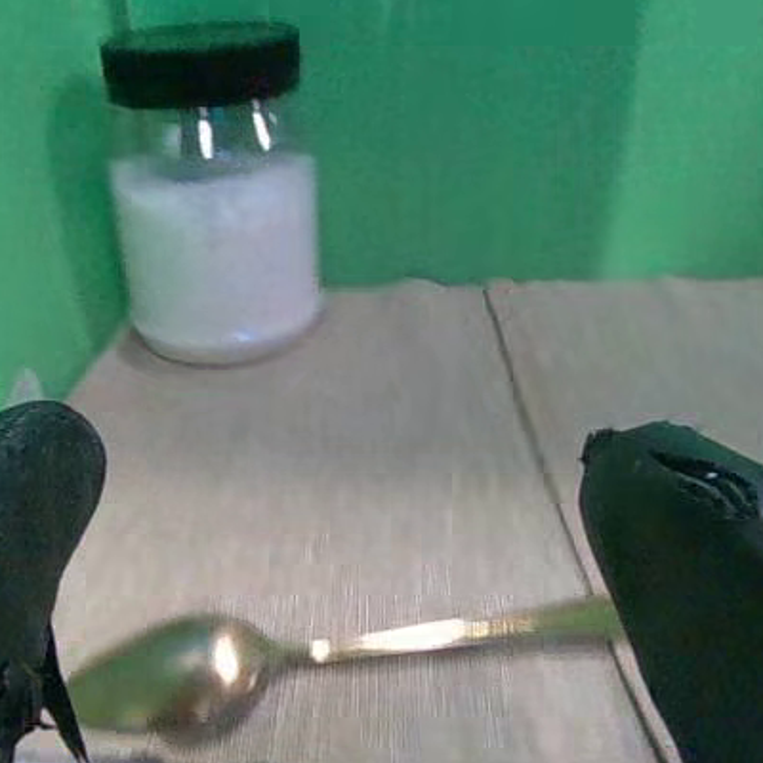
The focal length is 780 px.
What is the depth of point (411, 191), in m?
0.437
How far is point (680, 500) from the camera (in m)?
0.078
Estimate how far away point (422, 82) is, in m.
0.407
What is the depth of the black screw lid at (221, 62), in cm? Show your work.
True size ≈ 8.9 cm
Opposite edges: (103, 73), (300, 56)
Size in the image = sqrt((300 - 103)^2 + (73 - 56)^2) = 198 px
Depth = focal length * true size / size in the image = 780 * 8.9 / 198 = 35.1 cm
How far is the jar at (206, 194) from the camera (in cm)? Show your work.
True size ≈ 9.8 cm
Opposite edges: (114, 203), (315, 184)
Size in the image = sqrt((315 - 114)^2 + (203 - 184)^2) = 202 px
Depth = focal length * true size / size in the image = 780 * 9.8 / 202 = 37.8 cm
